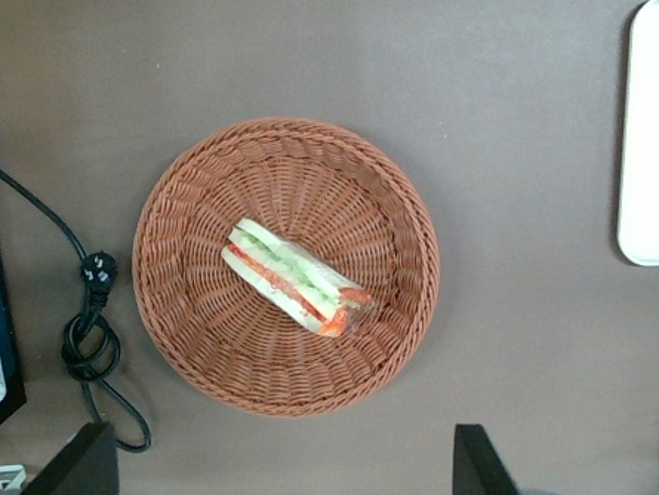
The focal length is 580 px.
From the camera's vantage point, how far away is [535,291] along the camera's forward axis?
0.605m

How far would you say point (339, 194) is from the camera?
57.1 cm

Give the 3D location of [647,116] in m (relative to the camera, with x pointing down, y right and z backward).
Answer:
(-0.131, 0.317, -0.566)

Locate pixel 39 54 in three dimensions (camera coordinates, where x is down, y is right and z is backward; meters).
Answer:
(-0.190, -0.285, -0.563)

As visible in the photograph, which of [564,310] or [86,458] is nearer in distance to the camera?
[86,458]

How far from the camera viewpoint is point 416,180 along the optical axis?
1.914 feet

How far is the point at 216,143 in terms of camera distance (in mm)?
522

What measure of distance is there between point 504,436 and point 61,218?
1.744 ft

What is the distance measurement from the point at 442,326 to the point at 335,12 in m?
0.337

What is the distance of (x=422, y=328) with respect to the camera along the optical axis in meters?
0.556

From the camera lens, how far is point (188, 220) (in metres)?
0.577

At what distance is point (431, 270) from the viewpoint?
0.543 m

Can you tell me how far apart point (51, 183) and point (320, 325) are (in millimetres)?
324

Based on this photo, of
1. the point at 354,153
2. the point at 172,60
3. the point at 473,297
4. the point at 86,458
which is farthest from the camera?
the point at 473,297

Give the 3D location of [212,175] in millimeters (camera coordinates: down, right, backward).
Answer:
(-70, -113, -557)

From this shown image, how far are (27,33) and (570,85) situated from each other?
0.536 meters

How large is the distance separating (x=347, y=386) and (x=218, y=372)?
0.432 feet

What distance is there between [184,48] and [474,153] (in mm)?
305

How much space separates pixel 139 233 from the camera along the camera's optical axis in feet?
1.771

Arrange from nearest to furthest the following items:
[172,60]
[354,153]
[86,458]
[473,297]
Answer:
[86,458], [354,153], [172,60], [473,297]

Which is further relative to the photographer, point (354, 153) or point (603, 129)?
point (603, 129)

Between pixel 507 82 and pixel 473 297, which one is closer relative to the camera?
pixel 507 82

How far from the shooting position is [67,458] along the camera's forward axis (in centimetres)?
12.6
